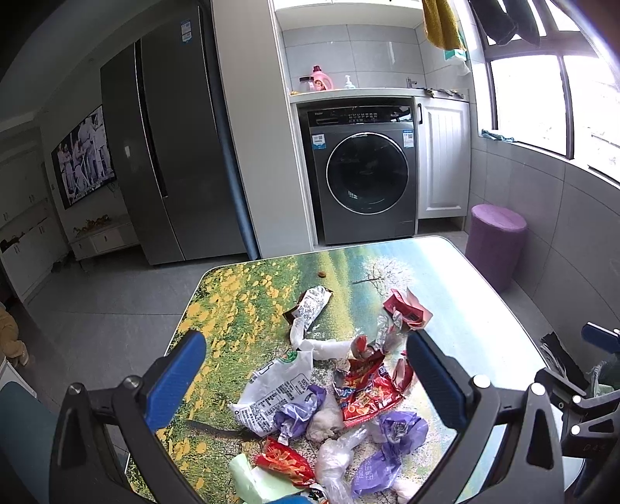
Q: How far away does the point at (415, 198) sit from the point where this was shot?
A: 130.1 centimetres
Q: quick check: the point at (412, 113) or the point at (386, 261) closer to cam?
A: the point at (386, 261)
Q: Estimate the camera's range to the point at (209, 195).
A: 128.3 centimetres
